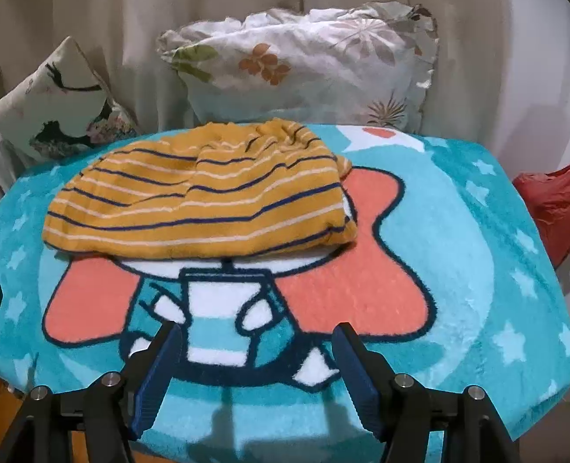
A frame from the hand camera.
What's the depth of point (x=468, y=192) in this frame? 353 mm.
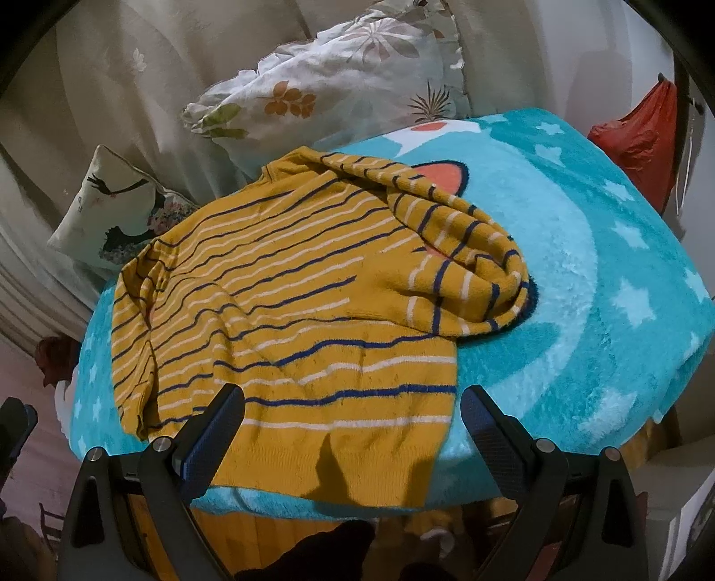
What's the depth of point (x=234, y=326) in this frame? 270 mm.
